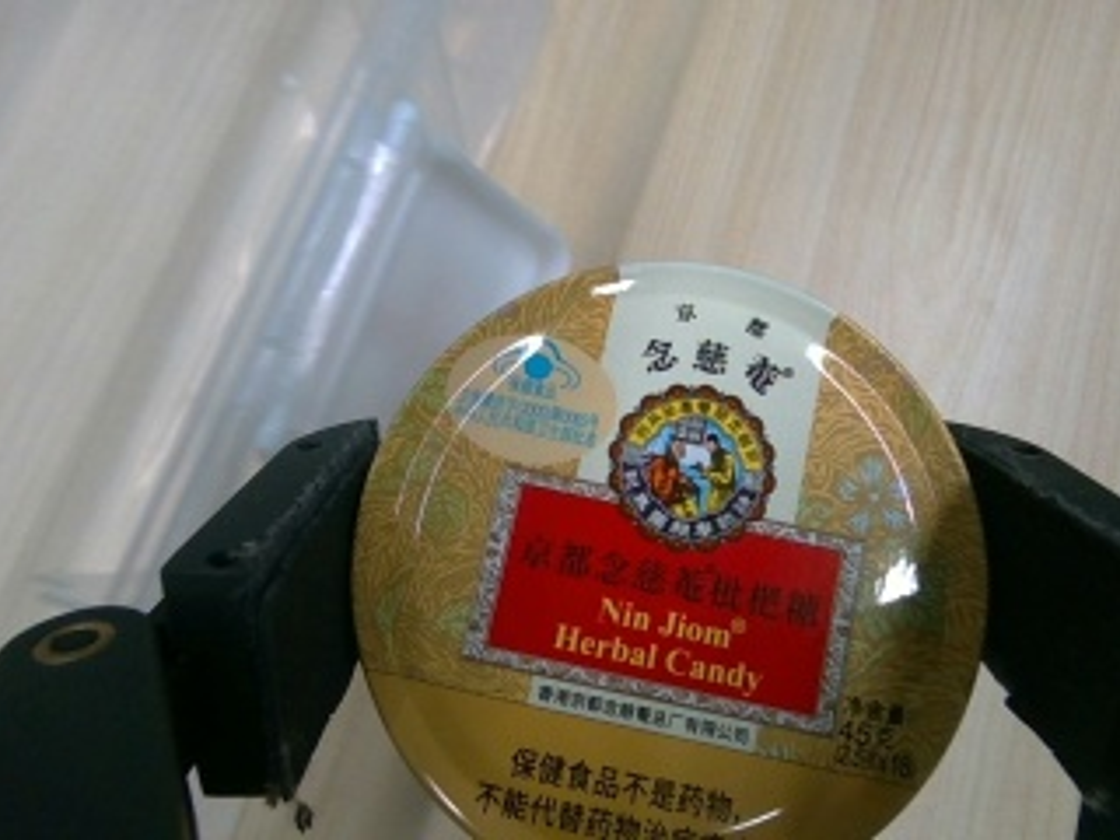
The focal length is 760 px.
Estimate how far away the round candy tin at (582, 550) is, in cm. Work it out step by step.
Physical span ≈ 6.4 cm
Edges: (358, 553), (981, 547)
Apparent span = √((981 − 358)² + (553 − 547)²) = 623 px
Distance = focal length × physical span ÷ apparent span = 760 × 6.4 ÷ 623 = 7.8 cm
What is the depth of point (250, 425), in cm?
21.6
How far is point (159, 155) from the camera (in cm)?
23.3
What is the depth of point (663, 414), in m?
0.08
